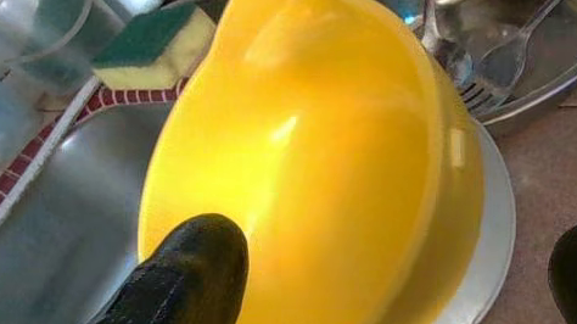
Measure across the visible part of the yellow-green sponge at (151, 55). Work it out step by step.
True span: about 9.4 cm
Edge pixels: (118, 89), (198, 9)
Apparent span = sqrt((198 - 118)^2 + (89 - 9)^2) = 113 px
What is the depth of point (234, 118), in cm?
17.9
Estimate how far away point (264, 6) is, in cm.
16.5
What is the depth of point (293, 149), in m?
0.18
